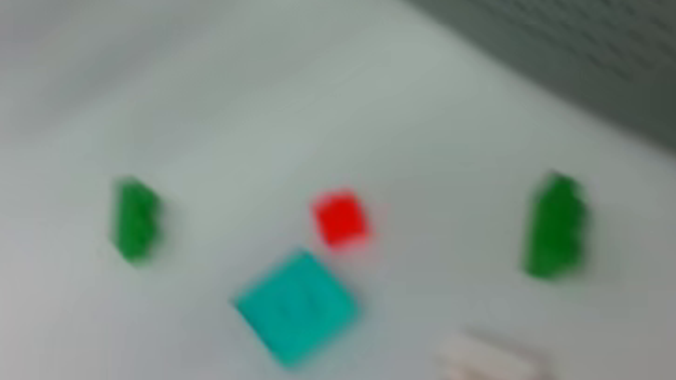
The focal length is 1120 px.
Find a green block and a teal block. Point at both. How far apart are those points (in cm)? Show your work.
Green block: at (559, 207), depth ≈ 35.9 cm
Teal block: at (298, 308), depth ≈ 37.6 cm
Offset across the image ≈ 9.0 cm
Depth offset = 37.6 - 35.9 = 1.7 cm
Total distance = √(offset across the image² + depth offset²) = √(9.0² + 1.7²) = 9.2 cm
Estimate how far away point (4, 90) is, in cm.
56.2
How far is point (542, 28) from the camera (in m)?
0.379
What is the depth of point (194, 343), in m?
0.397
